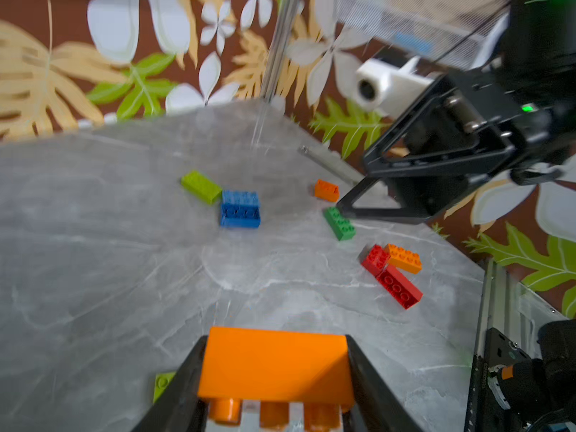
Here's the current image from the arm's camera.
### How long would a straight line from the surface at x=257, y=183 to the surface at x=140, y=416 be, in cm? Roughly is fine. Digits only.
36

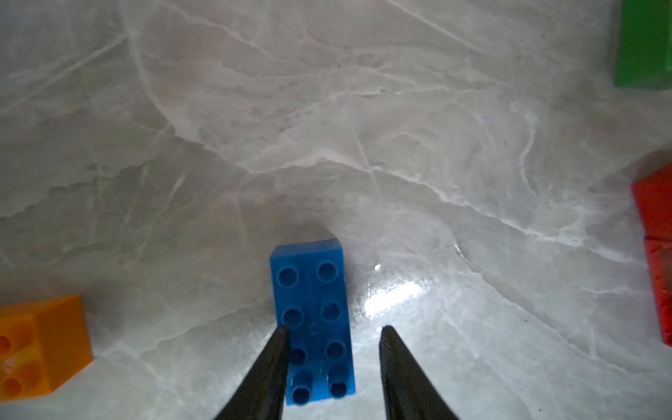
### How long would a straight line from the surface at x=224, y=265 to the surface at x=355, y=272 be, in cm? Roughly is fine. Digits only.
7

